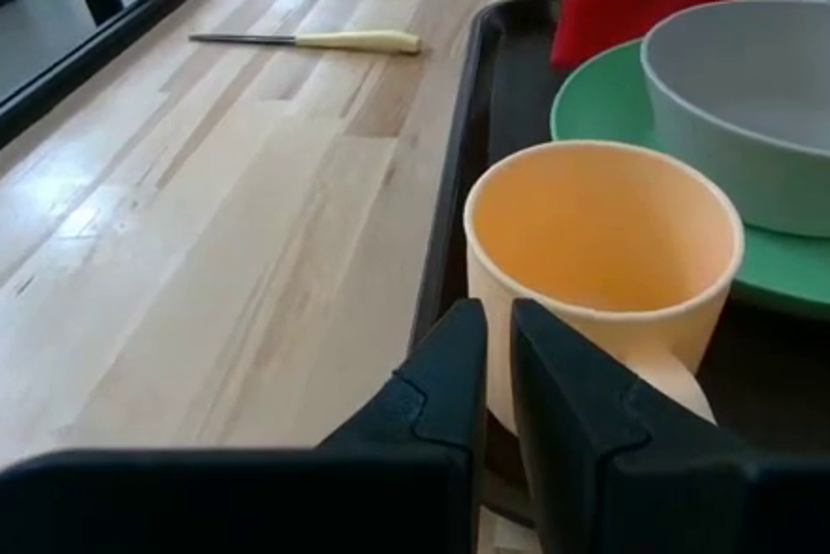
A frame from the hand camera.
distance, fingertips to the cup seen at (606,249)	14.1 cm
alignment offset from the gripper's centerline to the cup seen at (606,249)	5.2 cm right and 3.5 cm down
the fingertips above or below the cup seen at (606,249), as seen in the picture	below
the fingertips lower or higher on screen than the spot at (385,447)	higher
